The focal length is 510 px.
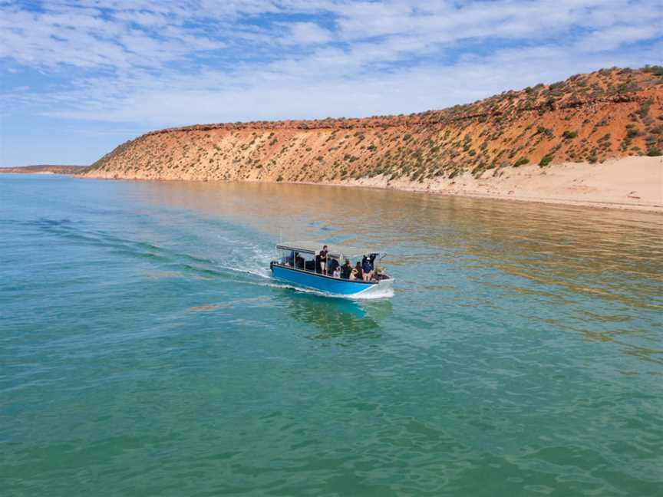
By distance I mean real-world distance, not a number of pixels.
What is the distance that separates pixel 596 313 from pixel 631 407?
812 centimetres

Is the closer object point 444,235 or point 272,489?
point 272,489

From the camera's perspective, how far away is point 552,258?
99.9 ft

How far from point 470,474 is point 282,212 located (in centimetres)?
4551

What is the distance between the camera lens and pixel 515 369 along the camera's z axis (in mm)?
14820

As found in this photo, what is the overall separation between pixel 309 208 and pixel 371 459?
161 feet

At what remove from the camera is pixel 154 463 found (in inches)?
405

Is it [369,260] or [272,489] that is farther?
[369,260]

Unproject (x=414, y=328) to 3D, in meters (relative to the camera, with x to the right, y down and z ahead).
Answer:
(3.00, 2.89, 18.45)

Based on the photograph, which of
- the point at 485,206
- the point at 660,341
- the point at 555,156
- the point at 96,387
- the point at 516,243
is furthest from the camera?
the point at 555,156

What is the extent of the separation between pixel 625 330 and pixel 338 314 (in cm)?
1048

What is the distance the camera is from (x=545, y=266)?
28359 millimetres

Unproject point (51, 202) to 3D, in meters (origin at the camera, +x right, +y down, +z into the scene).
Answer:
(-36.39, -6.04, 66.62)

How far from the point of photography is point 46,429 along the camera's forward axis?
11477mm

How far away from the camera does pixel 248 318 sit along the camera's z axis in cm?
1955

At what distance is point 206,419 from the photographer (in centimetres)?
1193

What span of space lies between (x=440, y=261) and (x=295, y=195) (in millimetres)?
49084

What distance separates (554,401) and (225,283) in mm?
16569

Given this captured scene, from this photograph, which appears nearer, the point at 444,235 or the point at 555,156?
the point at 444,235

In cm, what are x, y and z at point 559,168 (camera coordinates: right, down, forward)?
(2929, -1032, 6594)

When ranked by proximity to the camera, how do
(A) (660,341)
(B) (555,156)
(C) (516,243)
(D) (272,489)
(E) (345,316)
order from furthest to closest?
(B) (555,156), (C) (516,243), (E) (345,316), (A) (660,341), (D) (272,489)

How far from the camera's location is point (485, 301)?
21812 mm

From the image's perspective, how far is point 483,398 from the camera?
13.1m
